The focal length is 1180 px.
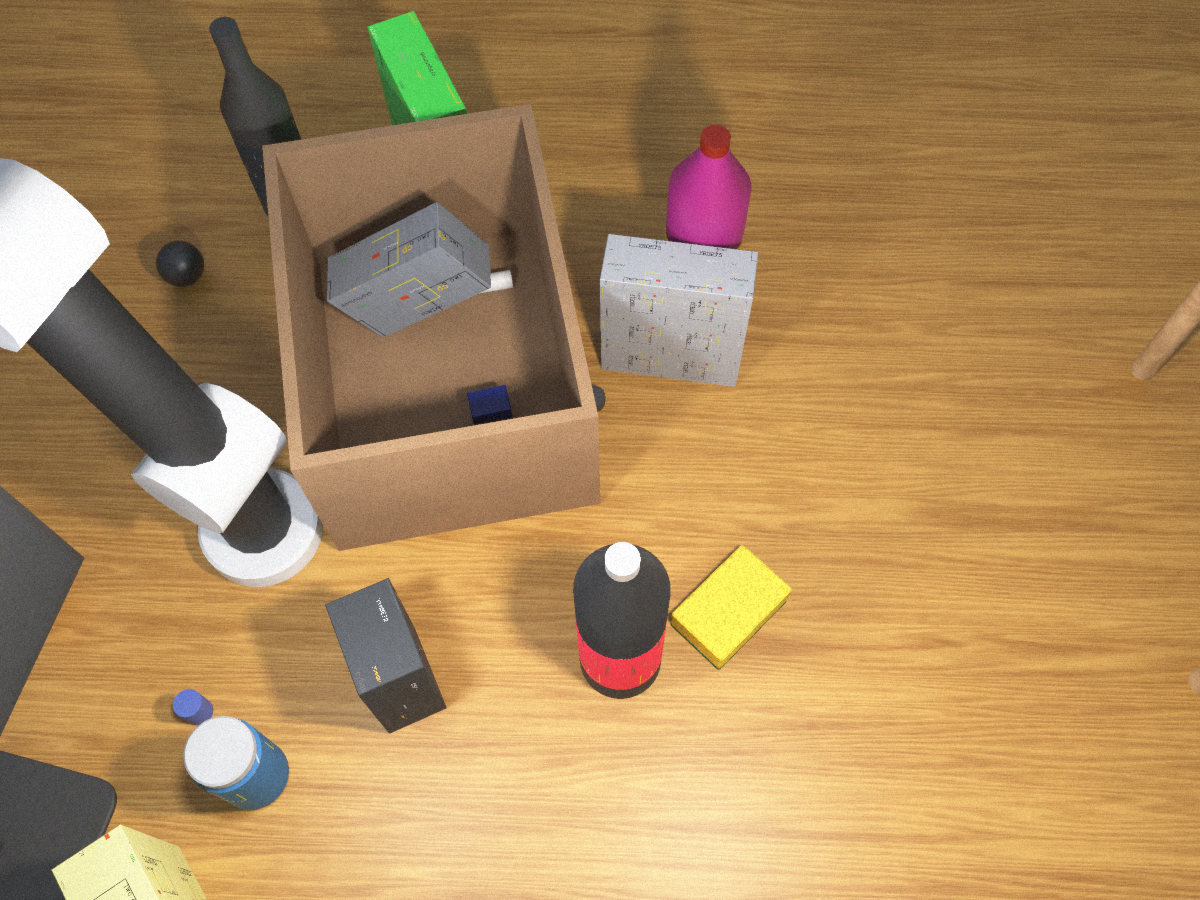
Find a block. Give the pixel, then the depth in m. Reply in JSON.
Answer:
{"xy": [490, 405], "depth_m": 1.352}

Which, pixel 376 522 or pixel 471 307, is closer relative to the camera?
pixel 376 522

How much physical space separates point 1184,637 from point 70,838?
1.184 m

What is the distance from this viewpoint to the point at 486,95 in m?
1.611

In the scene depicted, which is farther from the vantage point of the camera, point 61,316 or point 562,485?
point 562,485

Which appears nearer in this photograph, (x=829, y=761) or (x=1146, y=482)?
(x=829, y=761)

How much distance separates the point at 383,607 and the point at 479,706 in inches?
7.59

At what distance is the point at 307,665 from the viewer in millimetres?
1273

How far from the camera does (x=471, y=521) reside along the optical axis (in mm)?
1325

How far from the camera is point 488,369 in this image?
142.4cm

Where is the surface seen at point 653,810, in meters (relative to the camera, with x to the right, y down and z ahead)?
(0.055, 0.368, 1.204)

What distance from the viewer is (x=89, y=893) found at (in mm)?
1025

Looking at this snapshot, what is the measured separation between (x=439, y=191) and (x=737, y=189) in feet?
1.248

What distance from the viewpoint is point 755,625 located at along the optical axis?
1.246 meters

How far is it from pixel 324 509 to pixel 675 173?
0.509m

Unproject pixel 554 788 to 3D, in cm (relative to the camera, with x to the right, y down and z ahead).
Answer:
(-4.7, 34.8, 121.5)

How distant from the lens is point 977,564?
4.313 ft

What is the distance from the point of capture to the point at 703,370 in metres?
1.389
